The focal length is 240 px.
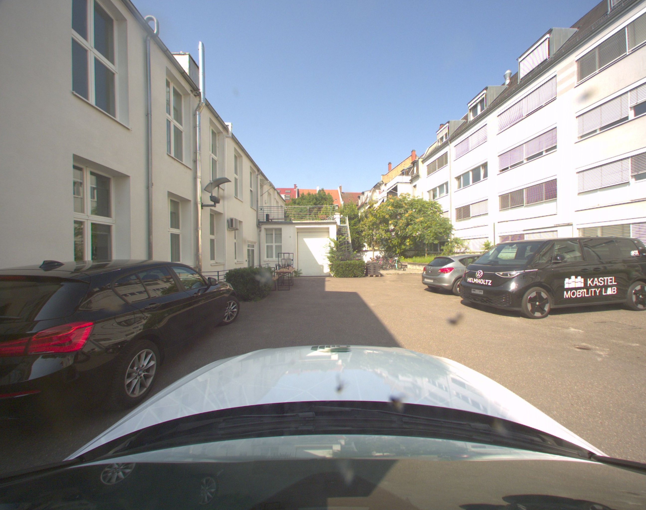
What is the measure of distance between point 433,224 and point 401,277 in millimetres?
8967

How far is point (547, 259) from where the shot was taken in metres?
5.71

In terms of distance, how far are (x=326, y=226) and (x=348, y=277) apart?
14.5 feet

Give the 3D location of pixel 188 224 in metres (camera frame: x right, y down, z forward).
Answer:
(-5.18, -1.06, 9.00)

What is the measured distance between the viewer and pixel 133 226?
6.27 m

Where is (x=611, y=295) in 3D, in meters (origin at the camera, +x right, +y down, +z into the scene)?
(6.97, 1.03, 5.94)

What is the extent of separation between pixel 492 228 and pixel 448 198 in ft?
22.0

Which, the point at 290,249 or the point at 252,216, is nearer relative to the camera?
the point at 252,216

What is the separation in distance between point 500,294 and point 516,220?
1508cm

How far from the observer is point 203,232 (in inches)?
390

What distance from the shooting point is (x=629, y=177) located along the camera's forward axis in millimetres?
11303

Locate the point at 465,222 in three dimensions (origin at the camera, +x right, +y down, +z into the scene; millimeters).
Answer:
(12932, -2850, 22701)

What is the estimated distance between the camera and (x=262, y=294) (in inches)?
320

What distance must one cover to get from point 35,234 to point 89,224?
1.43 metres

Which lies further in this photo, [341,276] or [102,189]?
[341,276]

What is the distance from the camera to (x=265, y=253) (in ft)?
59.1

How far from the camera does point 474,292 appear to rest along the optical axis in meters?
6.32

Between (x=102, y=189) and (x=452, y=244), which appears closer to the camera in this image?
(x=102, y=189)

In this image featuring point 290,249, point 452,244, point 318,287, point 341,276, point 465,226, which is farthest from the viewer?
point 465,226

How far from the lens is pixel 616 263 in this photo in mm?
5979

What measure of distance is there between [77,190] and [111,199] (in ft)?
4.22

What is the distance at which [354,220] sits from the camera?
29.0 meters

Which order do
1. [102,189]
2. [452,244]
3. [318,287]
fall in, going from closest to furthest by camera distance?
[102,189] < [318,287] < [452,244]
